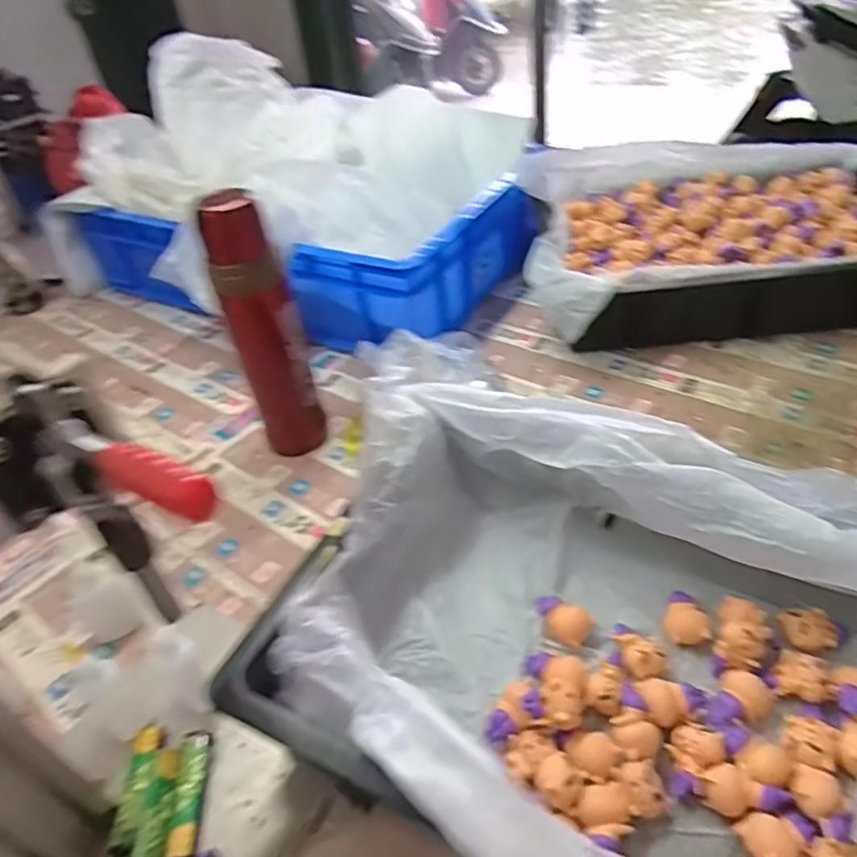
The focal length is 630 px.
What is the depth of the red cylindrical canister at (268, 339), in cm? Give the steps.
Opposite edges: (216, 192), (309, 452)
Physical span ≈ 27.7 cm
Span in pixels = √((309 - 216)² + (452 - 192)²) = 276 px
Depth = focal length · physical span / span in pixels = 630 · 27.7 / 276 = 63.2 cm
